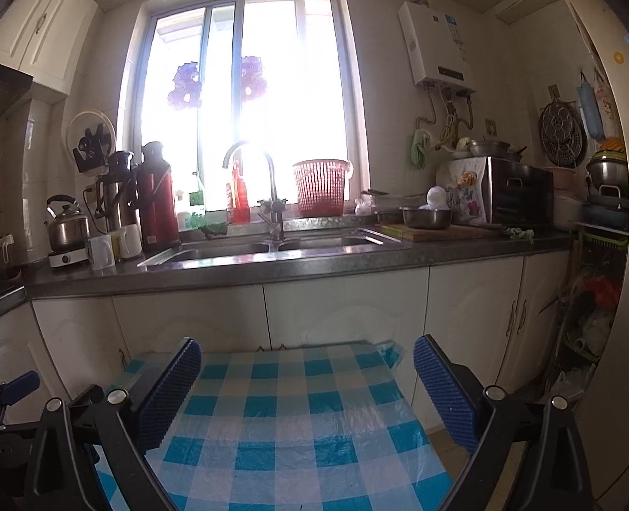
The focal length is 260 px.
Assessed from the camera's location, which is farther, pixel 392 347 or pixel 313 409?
pixel 392 347

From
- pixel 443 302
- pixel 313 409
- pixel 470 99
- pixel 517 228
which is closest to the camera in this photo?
pixel 313 409

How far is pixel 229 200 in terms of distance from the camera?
1081 millimetres

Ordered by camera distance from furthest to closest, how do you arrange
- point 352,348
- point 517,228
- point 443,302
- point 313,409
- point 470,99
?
1. point 470,99
2. point 517,228
3. point 443,302
4. point 352,348
5. point 313,409

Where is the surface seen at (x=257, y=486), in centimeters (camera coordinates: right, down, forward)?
(-6.9, 28.6, 22.9)

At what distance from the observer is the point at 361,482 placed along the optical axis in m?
0.232

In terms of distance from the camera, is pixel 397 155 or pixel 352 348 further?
pixel 397 155

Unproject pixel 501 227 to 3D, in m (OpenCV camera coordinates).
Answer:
(0.632, -0.101, 0.729)

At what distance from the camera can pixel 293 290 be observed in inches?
22.81

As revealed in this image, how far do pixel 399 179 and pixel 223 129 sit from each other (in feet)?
2.774

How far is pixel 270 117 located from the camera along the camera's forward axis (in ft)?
3.660

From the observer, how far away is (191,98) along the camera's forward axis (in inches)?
40.70

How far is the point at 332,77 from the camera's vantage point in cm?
110.7

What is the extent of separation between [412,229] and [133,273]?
761mm

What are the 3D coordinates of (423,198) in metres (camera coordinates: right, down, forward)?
(0.443, -0.235, 0.993)

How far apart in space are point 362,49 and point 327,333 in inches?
48.54

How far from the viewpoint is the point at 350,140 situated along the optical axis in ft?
3.823

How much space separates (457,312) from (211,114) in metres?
1.299

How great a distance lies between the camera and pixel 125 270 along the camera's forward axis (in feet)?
1.777

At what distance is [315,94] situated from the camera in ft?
3.667

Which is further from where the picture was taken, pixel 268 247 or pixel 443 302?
pixel 268 247

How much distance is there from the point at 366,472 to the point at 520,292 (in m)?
0.781

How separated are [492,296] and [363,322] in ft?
1.419
